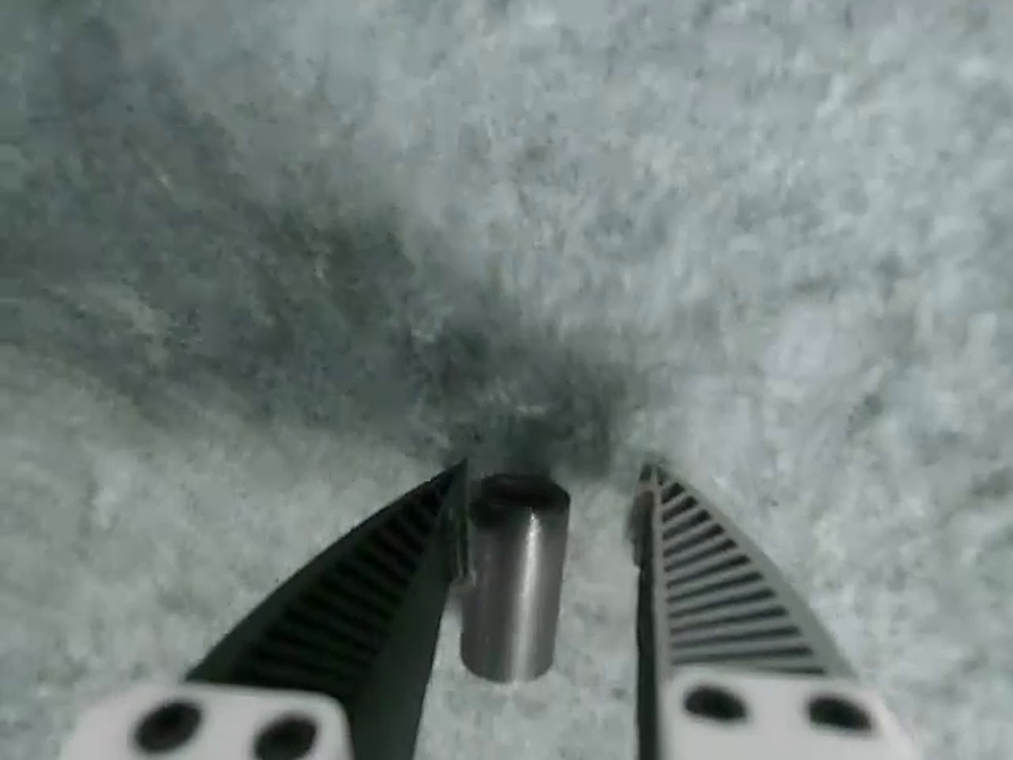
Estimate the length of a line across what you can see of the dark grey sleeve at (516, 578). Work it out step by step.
Physical size: about 1.5 cm
Endpoints: (470, 573), (561, 583)
Apparent size = sqrt((561 - 470)^2 + (583 - 573)^2) = 92 px
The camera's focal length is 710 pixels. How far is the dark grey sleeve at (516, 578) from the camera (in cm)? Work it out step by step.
Depth = focal length * physical size / apparent size = 710 * 1.5 / 92 = 11.6 cm
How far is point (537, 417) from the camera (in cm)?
12.8
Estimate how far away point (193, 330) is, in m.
0.13
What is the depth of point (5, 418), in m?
0.14
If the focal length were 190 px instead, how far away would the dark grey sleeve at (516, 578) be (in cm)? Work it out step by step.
Depth = focal length * physical size / apparent size = 190 * 1.5 / 92 = 3.1 cm
